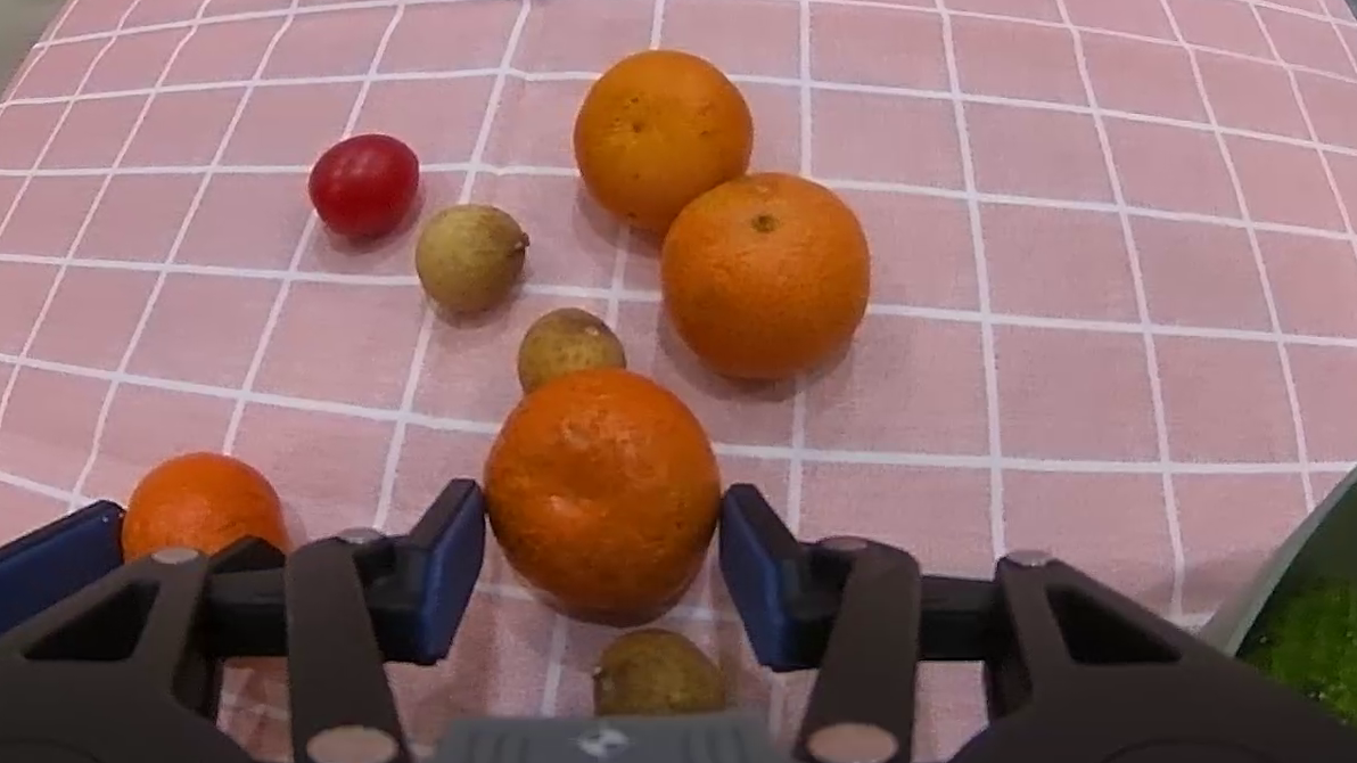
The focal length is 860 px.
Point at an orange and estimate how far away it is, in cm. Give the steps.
Location: (664, 128)
Opposite edges: (588, 187), (729, 81)
Span in the image = √((729 - 588)² + (187 - 81)²) = 176 px
Real span ≈ 4.3 cm
Distance = focal length · real span / span in the image = 860 · 4.3 / 176 = 21.0 cm
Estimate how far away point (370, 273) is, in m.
0.23
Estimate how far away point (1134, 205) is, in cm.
21.0
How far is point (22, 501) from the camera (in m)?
0.20
